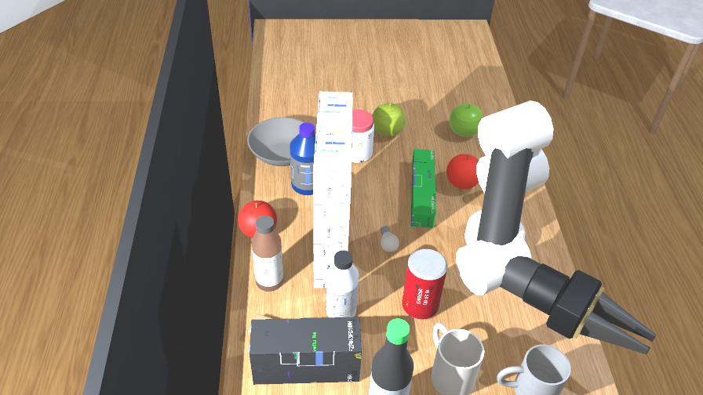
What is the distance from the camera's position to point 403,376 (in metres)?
0.962

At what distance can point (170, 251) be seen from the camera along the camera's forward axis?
131.0cm

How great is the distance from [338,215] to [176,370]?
1.696 ft

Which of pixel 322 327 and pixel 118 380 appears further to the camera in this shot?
pixel 322 327

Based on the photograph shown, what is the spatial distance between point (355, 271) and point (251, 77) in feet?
2.418

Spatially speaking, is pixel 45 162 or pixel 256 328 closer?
pixel 256 328

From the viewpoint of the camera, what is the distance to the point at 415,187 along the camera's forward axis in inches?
54.17

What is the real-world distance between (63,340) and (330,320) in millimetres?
1300

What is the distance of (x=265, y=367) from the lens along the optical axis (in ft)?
3.508

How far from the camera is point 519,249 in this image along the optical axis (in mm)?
1114

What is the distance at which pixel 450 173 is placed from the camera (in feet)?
4.603

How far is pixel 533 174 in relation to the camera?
1172 mm

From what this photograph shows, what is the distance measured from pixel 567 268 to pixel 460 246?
20.4 cm

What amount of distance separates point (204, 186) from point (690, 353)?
1541 mm

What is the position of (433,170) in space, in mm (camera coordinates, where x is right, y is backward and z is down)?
(169, -1413, -56)

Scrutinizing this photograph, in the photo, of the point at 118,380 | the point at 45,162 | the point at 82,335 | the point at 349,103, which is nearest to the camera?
the point at 118,380

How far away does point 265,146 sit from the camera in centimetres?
149.6

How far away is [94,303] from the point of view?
7.063ft

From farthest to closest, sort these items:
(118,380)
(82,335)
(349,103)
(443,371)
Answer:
(82,335), (349,103), (443,371), (118,380)

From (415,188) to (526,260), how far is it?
0.334 meters

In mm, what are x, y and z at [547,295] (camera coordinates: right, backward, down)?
(305, -1070, 152)

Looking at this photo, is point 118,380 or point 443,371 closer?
point 118,380

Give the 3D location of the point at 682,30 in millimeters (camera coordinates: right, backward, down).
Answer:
(1224, -2534, -619)
